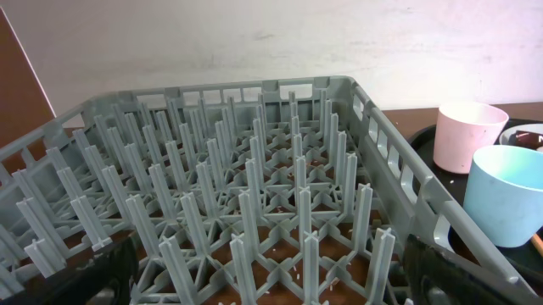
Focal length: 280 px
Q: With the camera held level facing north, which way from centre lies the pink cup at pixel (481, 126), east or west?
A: East
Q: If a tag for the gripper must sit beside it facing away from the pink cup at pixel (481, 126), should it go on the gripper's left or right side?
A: Left
